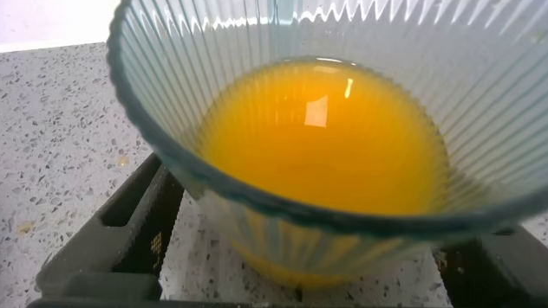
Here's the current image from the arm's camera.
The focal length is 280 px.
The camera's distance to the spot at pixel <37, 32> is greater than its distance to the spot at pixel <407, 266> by 80 millimetres.
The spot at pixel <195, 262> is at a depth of 128 millimetres.
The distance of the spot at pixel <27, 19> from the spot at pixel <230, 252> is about 221 millimetres.
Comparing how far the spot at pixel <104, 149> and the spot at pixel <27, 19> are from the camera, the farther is the spot at pixel <27, 19>.
